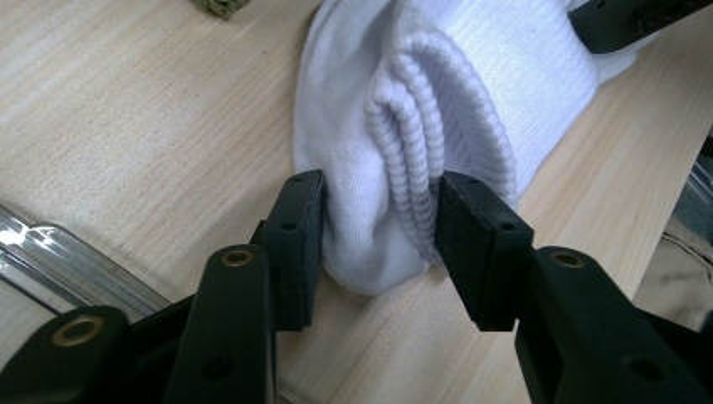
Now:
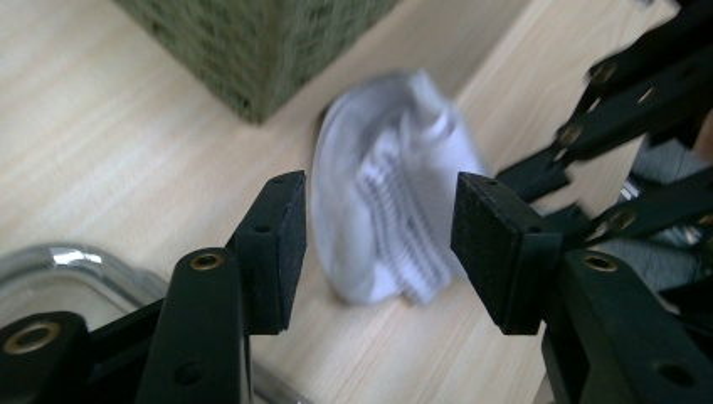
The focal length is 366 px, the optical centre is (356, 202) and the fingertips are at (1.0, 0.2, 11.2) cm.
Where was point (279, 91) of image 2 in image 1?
out of view
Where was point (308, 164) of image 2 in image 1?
[292, 81]
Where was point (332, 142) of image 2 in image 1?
[324, 53]
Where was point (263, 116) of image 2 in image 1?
[231, 6]
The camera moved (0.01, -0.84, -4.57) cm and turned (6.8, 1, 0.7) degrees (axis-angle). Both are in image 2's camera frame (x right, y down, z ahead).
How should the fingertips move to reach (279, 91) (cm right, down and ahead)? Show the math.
Same point in image 1: out of view, so can't triangulate
Estimated depth ≈ 15.4 cm
Right of the camera = (x − centre x) × depth / focal length = (279 − 356) × 15.4 / 366 = -3.2 cm
Down from the camera = (y − centre y) × depth / focal length = (91 − 202) × 15.4 / 366 = -4.7 cm
Offset = (right, down, depth) − fingertips = (-3.2, -4.7, 15.4) − (1.0, 0.2, 11.2) = (-4.2, -4.9, 4.2) cm
Is that point where the fingertips would close? no
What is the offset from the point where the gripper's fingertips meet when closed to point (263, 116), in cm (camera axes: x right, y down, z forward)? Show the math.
Same point in image 1: (231, 6)
Lens distortion: small
Without the rotation = (231, 6) rotated by (-6.8, -1, -0.7) degrees = (229, 59)
Disparity in y = 59 − 116 = -57 px
Pixels from centre = 59 − 202 = -143 px
Depth = (focal length × move down − pixels from centre × move ahead) / disparity = (366 × (-0.84) − (-143) × (-4.57)) / (-57) = (-307.44 − 653.51) / (-57) = -960.95 / (-57) = 16.9 cm
Right of the camera = (x − centre x) × depth / focal length = (263 − 356) × 16.9 / 366 = -4.3 cm
Down from the camera = (y − centre y) × depth / focal length = (116 − 202) × 16.9 / 366 = -4.0 cm
Offset = (right, down, depth) − fingertips = (-4.3, -4.0, 16.9) − (1.0, 0.2, 11.2) = (-5.3, -4.2, 5.7) cm
Is that point where the fingertips would close? no
